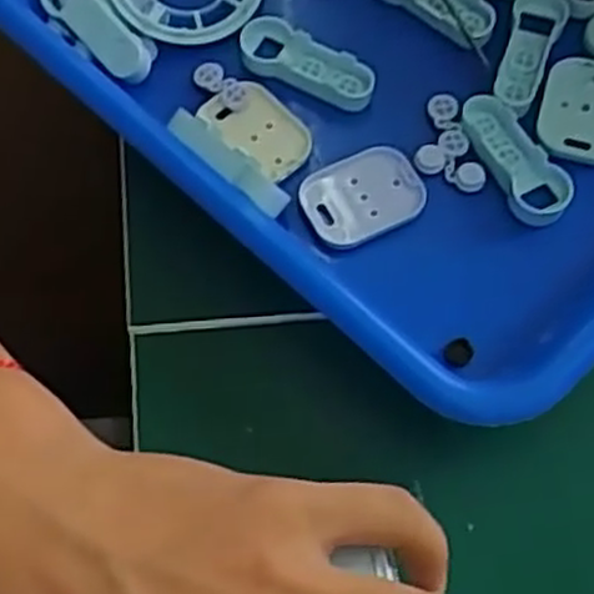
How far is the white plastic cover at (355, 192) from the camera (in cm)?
31.1
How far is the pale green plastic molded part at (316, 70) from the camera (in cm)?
32.6
